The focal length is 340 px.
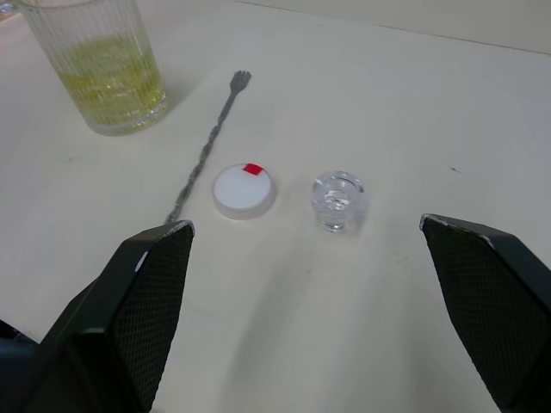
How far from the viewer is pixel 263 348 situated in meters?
0.160

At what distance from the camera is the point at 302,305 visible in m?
0.173

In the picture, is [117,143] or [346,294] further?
[117,143]

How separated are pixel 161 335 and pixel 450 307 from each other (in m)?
0.073

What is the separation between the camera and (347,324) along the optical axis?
16.3 cm

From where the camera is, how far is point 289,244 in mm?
196

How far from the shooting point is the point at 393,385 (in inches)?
5.19

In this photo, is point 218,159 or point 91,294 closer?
point 91,294

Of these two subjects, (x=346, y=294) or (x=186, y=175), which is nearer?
(x=346, y=294)

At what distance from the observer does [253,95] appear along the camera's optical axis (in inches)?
11.43

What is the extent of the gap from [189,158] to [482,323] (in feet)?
0.698

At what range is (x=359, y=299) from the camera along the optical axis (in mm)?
172

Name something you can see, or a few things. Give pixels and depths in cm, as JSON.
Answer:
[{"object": "cap", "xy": [244, 189], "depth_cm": 21.1}, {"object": "spoon", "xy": [212, 143], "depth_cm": 25.6}]

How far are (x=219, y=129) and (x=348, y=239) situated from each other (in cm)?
13.6

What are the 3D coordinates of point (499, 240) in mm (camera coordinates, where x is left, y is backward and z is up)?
(-48, -71, -8)

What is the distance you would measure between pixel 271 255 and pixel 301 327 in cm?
4.4

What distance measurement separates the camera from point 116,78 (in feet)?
0.761

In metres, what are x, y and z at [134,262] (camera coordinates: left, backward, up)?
(0.028, -0.066, -0.012)
